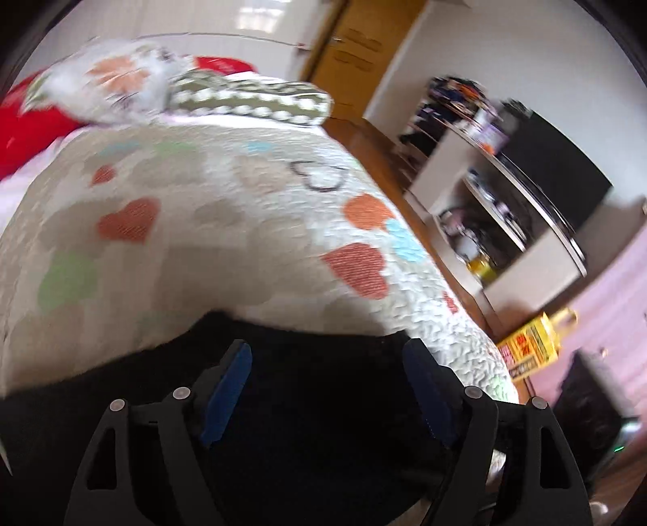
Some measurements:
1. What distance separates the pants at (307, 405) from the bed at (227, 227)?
224 millimetres
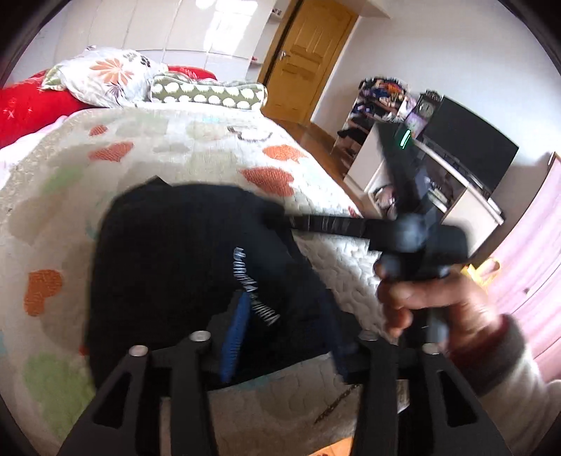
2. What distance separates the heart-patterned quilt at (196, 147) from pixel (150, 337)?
343 millimetres
